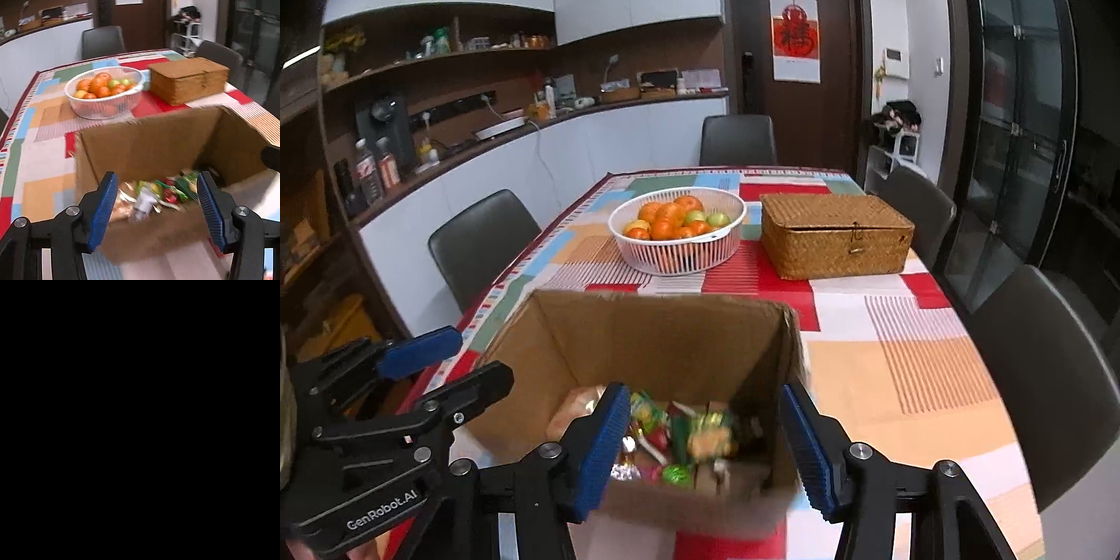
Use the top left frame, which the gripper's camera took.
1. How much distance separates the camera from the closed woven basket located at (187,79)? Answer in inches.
Approximately 20.4 in
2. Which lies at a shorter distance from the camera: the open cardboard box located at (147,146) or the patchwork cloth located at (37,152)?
The open cardboard box
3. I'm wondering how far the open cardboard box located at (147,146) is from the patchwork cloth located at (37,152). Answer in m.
Approximately 0.319 m
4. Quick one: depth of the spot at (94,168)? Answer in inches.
Approximately 11.5 in
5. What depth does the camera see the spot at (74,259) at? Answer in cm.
Approximately 5.5 cm
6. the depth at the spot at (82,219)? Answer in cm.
Approximately 7.9 cm
